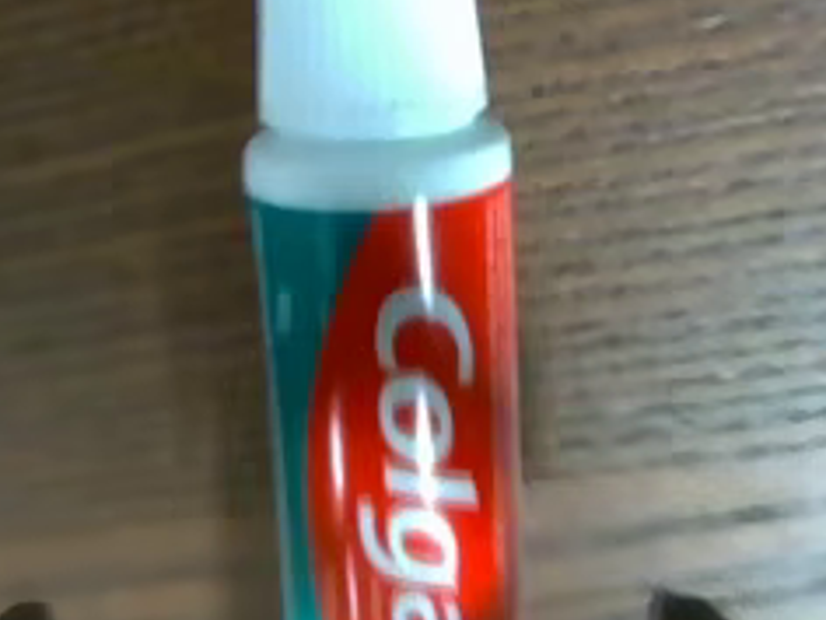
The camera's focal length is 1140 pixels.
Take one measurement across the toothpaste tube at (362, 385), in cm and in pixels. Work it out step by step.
Physical size ~ 2.1 cm
Endpoints: (270, 390), (514, 379)
Size in pixels = sqrt((514 - 270)**2 + (390 - 379)**2) = 244 px
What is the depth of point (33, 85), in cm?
11.0
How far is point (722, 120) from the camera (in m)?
0.107
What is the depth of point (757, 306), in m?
0.111
